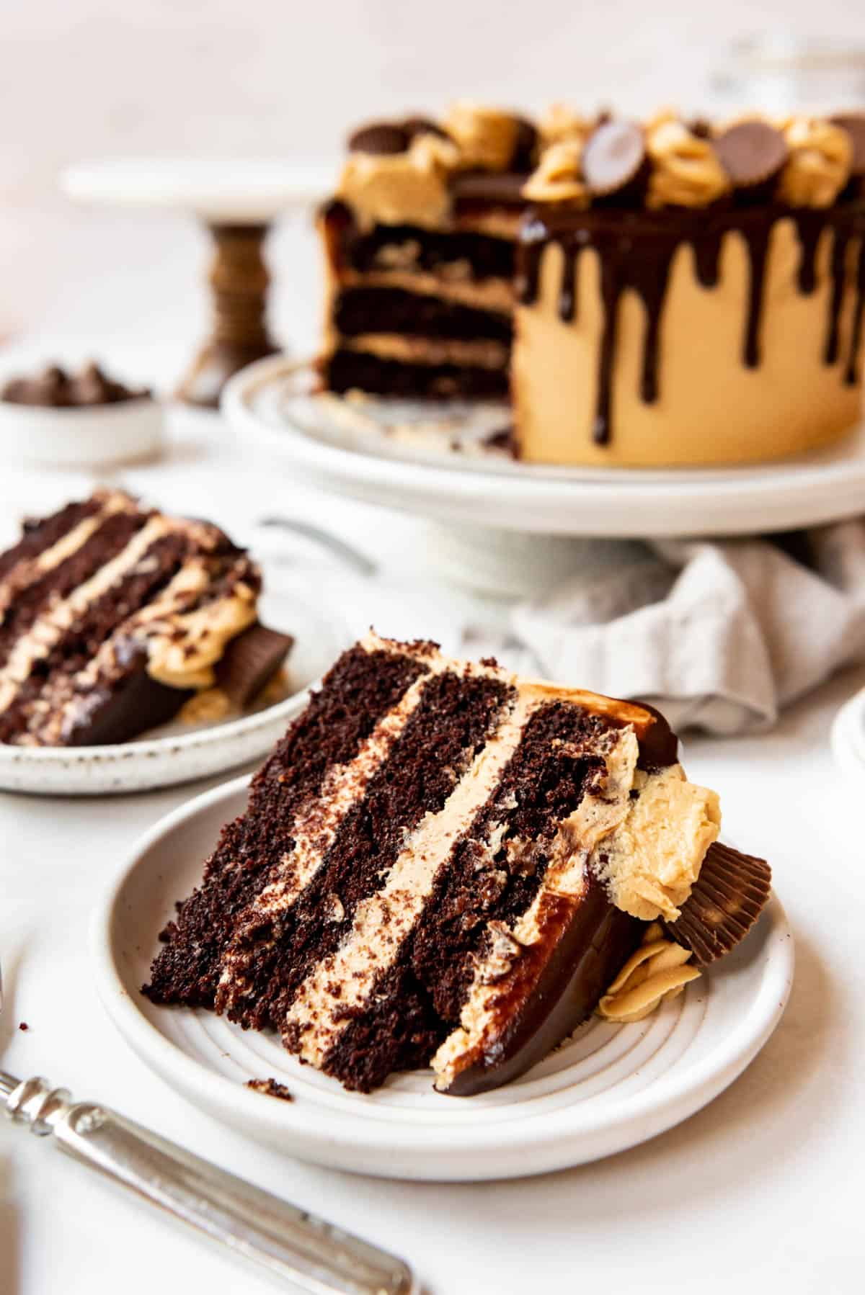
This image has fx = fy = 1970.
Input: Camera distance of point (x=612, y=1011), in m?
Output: ~0.463 m
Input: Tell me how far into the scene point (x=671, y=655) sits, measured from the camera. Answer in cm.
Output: ~63.6 cm
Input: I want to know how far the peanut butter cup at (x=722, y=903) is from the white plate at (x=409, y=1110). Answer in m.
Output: ~0.093 m
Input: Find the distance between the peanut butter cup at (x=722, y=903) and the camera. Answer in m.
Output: ~0.474 m
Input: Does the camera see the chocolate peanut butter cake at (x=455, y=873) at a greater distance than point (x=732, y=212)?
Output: No
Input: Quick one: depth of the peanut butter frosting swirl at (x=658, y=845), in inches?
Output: ~18.5 in
